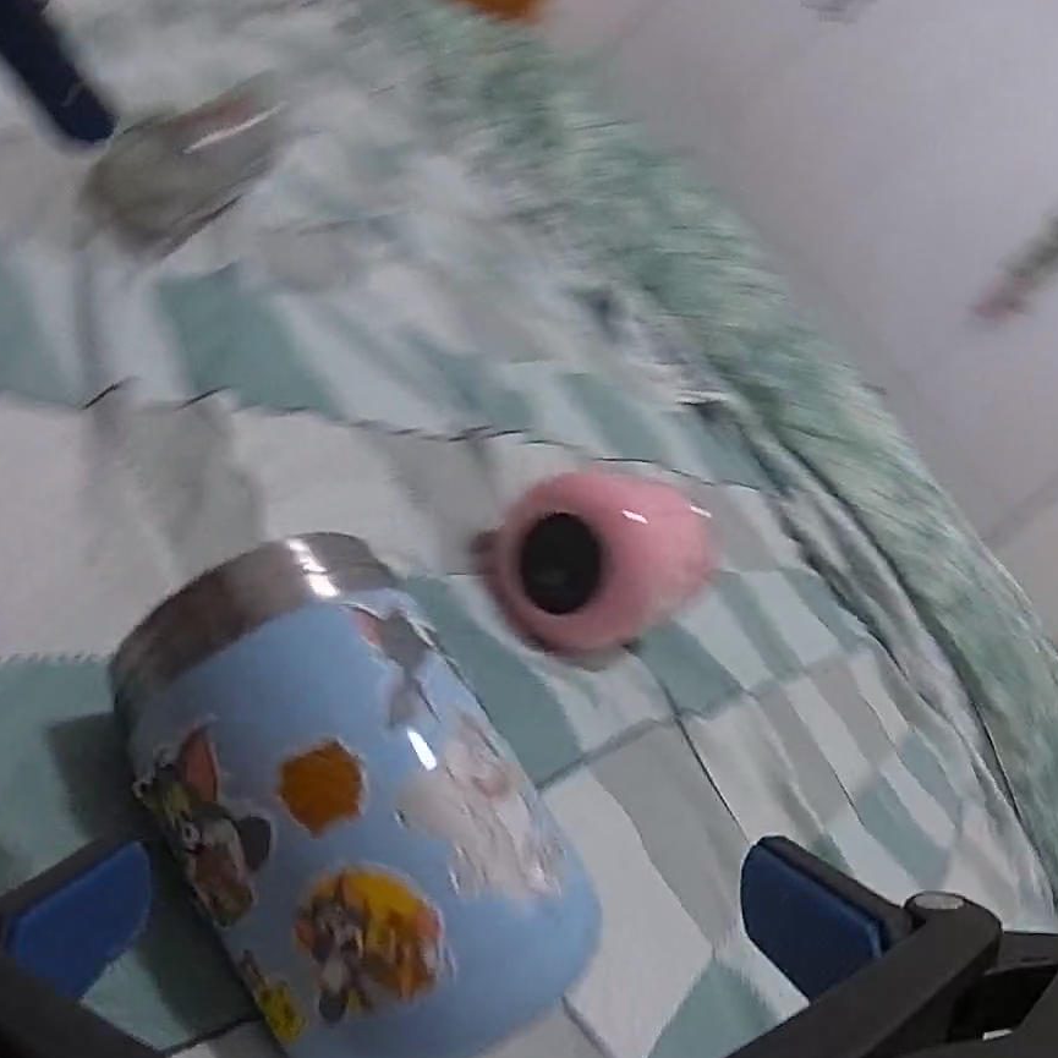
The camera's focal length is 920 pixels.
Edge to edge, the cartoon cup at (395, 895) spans 75 mm.
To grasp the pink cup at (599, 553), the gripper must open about 79 mm.
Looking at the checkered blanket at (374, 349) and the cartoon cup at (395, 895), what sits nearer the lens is the cartoon cup.
